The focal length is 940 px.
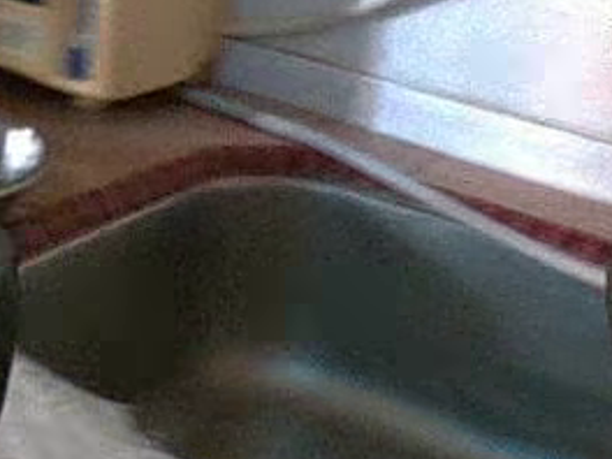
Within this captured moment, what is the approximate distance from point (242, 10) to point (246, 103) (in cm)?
7.0

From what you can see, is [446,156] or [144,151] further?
[446,156]

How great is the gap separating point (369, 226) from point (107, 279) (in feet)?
0.523

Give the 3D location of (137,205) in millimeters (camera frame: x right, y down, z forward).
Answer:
(-88, -13, 478)

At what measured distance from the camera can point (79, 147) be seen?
50.4 centimetres

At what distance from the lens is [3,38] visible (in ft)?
1.741

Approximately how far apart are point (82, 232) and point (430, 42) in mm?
269

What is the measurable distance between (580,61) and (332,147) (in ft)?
0.508

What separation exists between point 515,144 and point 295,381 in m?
0.201

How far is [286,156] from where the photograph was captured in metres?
0.560

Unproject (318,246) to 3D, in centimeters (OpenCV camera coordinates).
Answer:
(0.6, 1.0, 55.5)

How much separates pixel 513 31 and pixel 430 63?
0.184 ft

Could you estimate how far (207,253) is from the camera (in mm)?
536

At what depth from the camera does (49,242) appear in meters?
0.420

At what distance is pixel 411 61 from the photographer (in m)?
0.602

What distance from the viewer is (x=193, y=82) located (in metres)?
0.638

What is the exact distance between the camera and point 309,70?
0.632 meters

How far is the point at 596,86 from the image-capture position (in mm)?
559

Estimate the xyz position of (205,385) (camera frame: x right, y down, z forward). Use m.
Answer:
(-0.062, 0.093, 0.553)
